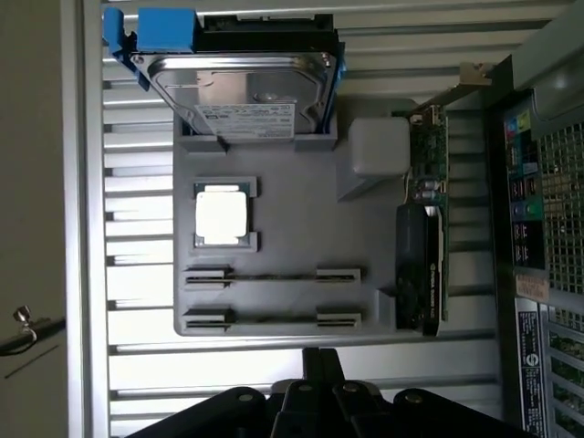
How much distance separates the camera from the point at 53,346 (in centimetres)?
120.0

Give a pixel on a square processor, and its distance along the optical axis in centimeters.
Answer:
(223, 216), 30.0 centimeters

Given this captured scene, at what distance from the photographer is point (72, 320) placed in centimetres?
31.7

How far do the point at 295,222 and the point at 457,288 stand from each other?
0.157m

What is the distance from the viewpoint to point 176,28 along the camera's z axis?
0.534 ft

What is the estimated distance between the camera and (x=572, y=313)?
26.6 centimetres

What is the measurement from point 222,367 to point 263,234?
123 millimetres

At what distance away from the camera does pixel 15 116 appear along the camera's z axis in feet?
4.065

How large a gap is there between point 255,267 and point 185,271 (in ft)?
0.192

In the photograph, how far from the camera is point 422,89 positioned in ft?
1.071

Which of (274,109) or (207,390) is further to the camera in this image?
(207,390)

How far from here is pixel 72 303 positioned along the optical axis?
0.318 metres

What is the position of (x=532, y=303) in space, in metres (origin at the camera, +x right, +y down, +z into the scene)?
(0.204, 0.068, 0.301)

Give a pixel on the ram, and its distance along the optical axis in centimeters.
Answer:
(272,320), 30.9 centimeters

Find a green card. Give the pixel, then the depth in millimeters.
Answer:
[429,182], 248 millimeters

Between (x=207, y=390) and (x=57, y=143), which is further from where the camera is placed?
(x=57, y=143)

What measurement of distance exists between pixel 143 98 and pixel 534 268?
0.361 metres

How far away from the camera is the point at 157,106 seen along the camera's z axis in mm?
327

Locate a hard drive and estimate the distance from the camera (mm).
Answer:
[243,88], 196 mm

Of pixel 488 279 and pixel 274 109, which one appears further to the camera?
pixel 488 279

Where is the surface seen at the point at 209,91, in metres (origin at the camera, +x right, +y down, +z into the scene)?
(-0.046, -0.073, 0.199)
